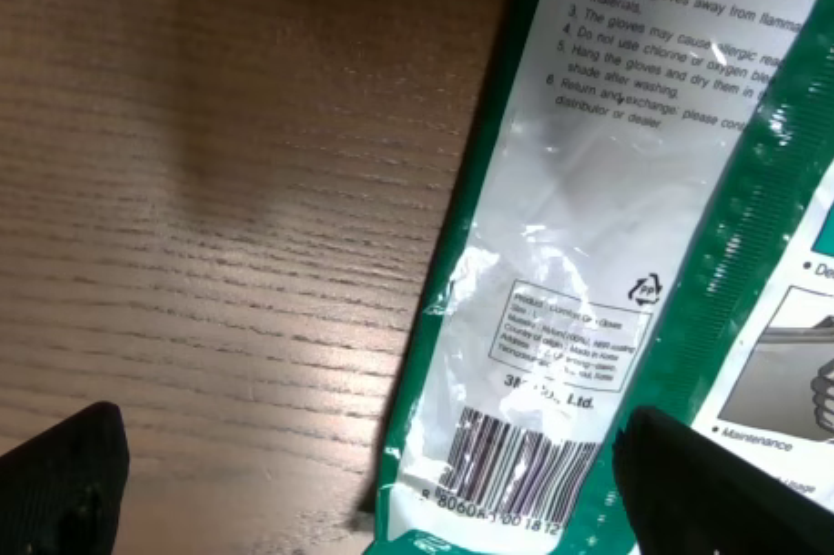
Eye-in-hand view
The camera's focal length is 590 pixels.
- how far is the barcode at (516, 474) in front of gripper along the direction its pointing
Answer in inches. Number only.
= 1.5
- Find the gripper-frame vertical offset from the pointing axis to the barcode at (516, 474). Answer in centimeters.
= down: 5.1
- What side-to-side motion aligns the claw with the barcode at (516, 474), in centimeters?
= right: 3.9
